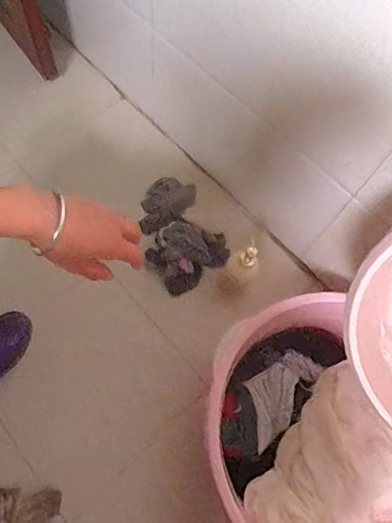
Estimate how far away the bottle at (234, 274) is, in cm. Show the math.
Opposite edges: (257, 247), (218, 297)
Physical span: about 11.3 cm
Apparent span = sqrt((257 - 218)^2 + (297 - 247)^2) = 63 px
Focal length: about 450 px
Distance = focal length * physical span / apparent span = 450 * 11.3 / 63 = 80.7 cm
